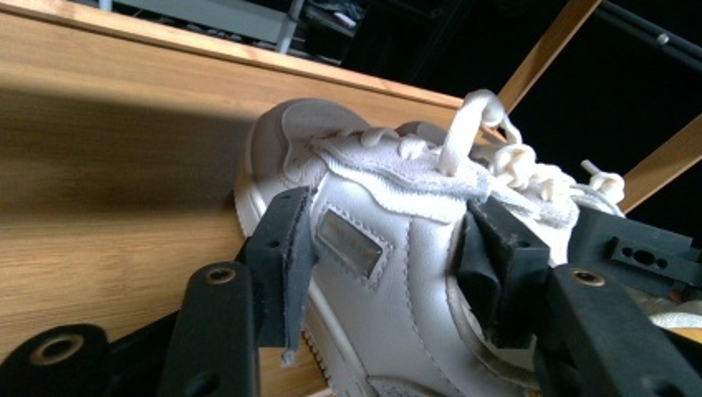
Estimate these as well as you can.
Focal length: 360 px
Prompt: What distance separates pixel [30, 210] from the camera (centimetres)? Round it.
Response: 11

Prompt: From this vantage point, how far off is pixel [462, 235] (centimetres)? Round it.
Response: 8

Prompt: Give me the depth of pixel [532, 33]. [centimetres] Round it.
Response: 114

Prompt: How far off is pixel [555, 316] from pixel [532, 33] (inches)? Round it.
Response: 52

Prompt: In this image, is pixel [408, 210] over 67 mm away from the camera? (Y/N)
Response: Y.

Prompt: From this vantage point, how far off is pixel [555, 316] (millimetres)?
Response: 63

